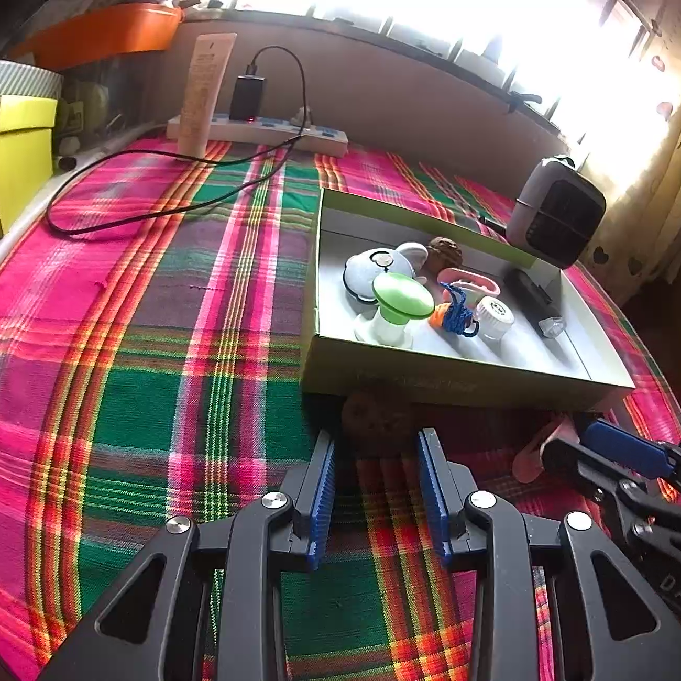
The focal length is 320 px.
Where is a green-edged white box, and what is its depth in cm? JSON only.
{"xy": [337, 360], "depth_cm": 12.2}
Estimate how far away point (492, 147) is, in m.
0.551
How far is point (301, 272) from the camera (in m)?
0.191
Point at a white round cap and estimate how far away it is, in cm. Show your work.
Position in the image: (494, 315)
Opposite edges: (477, 305), (507, 331)
Size in the image = √((507 − 477)² + (331 − 305)²) = 40 px
Actual size ≈ 2.6 cm
Depth = focal length × actual size ÷ size in the image = 320 × 2.6 ÷ 40 = 20.8 cm
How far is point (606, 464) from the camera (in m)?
0.103
